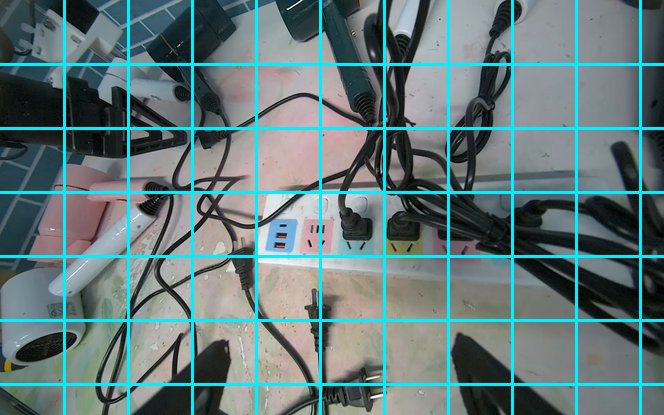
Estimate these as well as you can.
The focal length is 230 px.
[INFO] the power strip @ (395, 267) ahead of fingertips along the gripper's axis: 100 millimetres
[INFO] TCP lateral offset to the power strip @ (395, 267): right 51 millimetres
